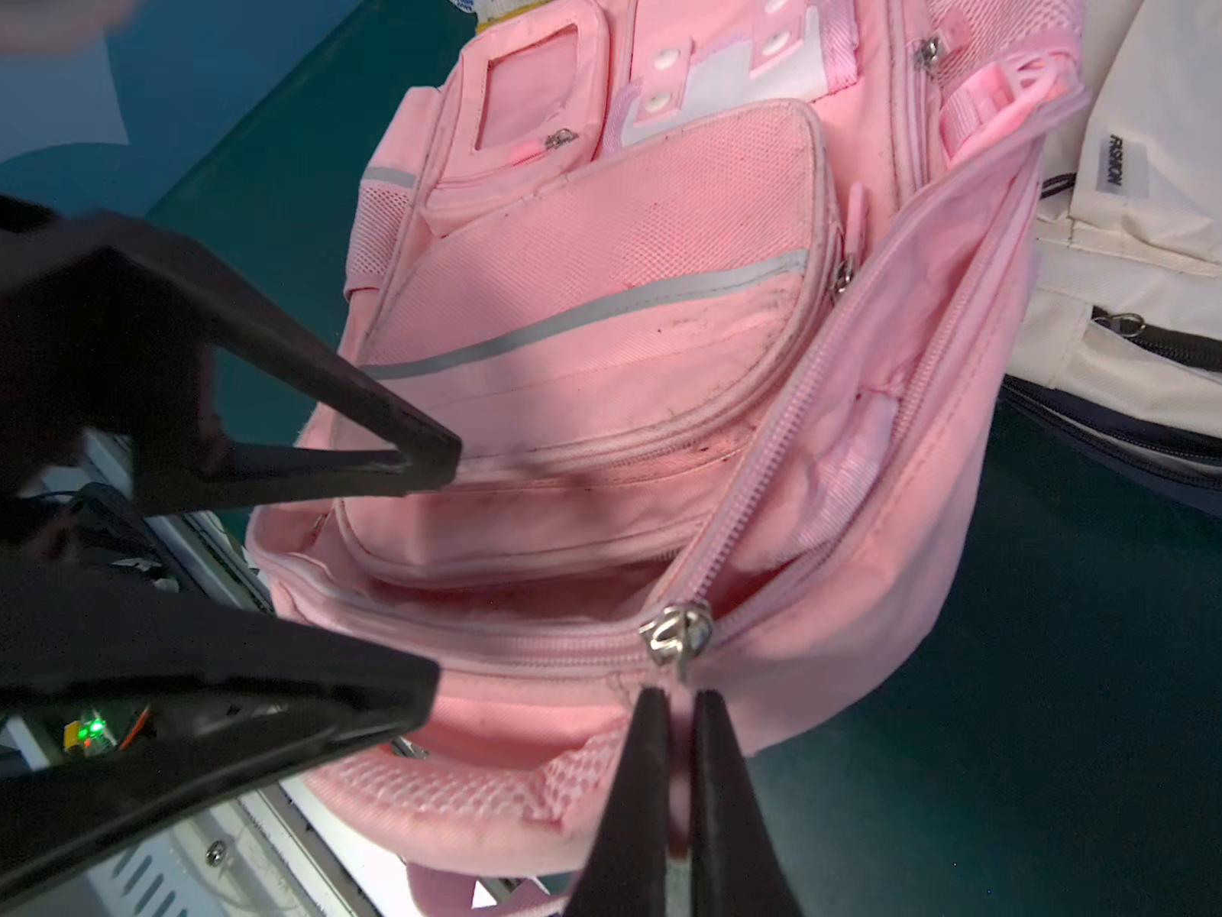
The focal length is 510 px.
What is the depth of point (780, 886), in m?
0.056
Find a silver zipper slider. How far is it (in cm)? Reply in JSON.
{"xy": [680, 632], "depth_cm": 9.9}
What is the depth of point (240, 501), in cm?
14.3
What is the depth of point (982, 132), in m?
0.141
